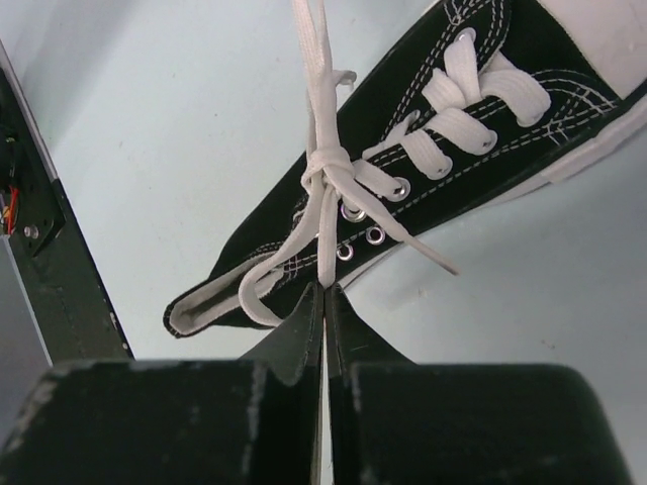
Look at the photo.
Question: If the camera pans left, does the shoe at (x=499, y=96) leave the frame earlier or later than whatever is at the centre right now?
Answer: Earlier

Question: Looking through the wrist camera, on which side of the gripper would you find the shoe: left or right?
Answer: Right

